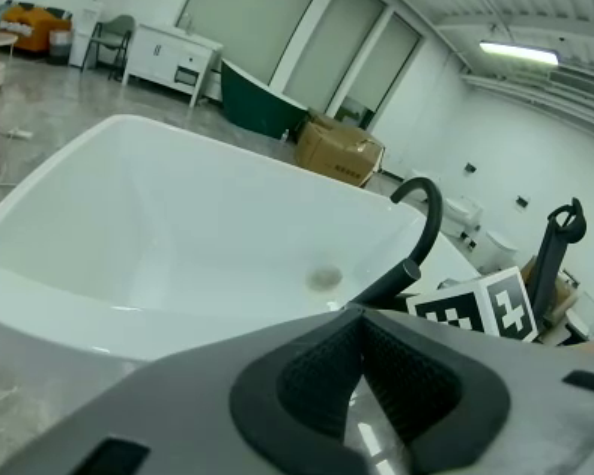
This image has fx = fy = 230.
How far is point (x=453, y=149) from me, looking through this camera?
Relative to the camera, point (x=453, y=149) sits at a depth of 3.30 meters.

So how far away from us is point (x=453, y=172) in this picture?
The estimated depth of point (x=453, y=172) from the camera is 3.30 meters.

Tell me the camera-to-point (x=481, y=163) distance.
Seen from the camera, point (x=481, y=163) lies at a depth of 2.77 meters.

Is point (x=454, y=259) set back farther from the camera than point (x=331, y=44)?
no

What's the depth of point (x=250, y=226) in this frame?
From where the picture was taken, point (x=250, y=226) is about 0.97 meters away.

